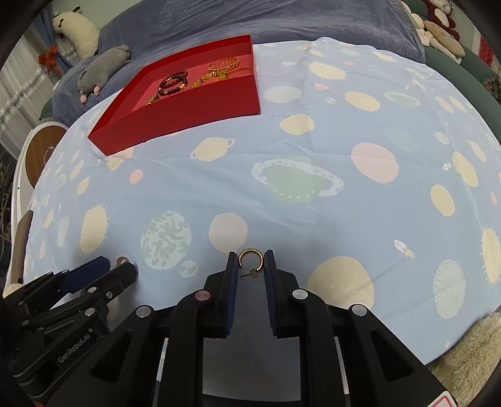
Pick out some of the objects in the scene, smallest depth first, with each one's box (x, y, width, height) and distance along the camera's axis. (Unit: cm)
1. red box: [88, 35, 172, 121], 18.2 cm
2. gold bracelet: [191, 57, 49, 31], 26.0 cm

